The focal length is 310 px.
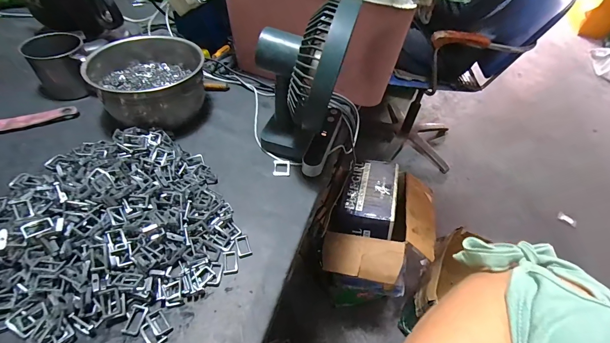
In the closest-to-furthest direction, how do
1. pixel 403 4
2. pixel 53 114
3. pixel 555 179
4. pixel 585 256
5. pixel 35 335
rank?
pixel 35 335 → pixel 403 4 → pixel 53 114 → pixel 585 256 → pixel 555 179

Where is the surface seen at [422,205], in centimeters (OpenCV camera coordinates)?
(33.4, 9.7, 87.0)

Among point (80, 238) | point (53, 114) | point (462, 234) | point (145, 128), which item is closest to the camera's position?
point (80, 238)

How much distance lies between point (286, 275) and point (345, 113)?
0.31 meters

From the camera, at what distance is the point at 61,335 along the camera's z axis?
0.914 feet

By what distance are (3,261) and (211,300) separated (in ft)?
0.72

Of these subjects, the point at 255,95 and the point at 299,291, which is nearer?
the point at 255,95

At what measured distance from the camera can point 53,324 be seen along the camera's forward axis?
0.28m

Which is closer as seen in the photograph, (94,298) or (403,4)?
(94,298)

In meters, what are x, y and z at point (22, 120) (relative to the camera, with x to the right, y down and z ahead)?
(-0.442, -0.080, 0.481)

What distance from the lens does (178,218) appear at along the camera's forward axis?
35.4cm

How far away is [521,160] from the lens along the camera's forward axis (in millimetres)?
1657

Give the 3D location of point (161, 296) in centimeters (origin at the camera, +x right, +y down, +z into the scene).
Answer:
(-14.6, 12.6, 31.2)

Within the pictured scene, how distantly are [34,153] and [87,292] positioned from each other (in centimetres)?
28.9

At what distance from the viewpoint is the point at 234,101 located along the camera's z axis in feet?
1.80

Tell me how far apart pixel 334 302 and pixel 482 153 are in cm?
112.7

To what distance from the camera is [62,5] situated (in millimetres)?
525

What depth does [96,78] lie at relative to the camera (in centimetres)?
47.3

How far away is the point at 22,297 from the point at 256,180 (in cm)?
27.0

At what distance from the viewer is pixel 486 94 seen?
6.234ft

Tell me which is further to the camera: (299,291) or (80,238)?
(299,291)

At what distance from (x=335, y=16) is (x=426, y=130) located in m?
1.37

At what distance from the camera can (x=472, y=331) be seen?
0.20m
